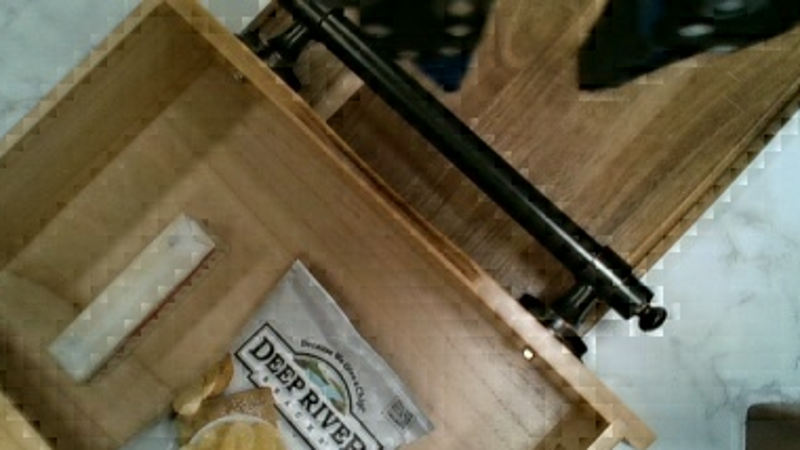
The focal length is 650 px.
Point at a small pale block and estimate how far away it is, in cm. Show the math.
Location: (167, 261)
Edge pixels: (63, 368), (199, 228)
Apparent span = √((199 − 63)² + (368 − 228)²) = 195 px
True span ≈ 11.5 cm
Distance = focal length × true span / apparent span = 650 × 11.5 / 195 = 38.3 cm
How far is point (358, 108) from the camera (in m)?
0.446
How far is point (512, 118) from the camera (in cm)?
43.7
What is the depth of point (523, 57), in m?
0.443
